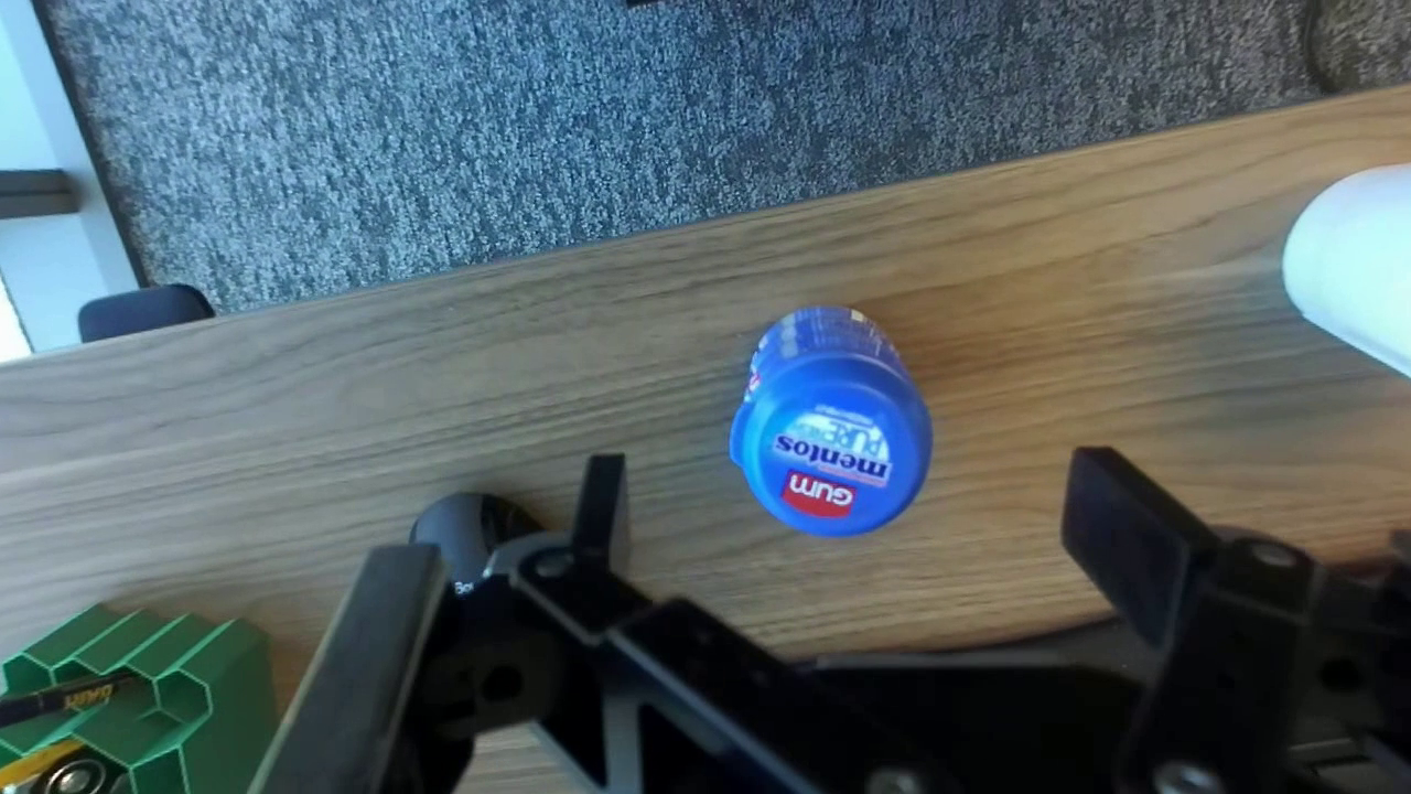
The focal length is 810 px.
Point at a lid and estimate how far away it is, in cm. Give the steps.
Pixel: (830, 431)
Opposite edges: (769, 510), (903, 376)
Apparent size = sqrt((903 - 769)**2 + (510 - 376)**2) = 190 px
Real size ~ 5.4 cm
Depth = focal length * real size / apparent size = 810 * 5.4 / 190 = 23.0 cm
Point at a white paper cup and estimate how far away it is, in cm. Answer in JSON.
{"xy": [1349, 238], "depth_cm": 25.0}
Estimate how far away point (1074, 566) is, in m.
0.33
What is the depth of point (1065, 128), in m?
0.95
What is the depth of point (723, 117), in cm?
100.4
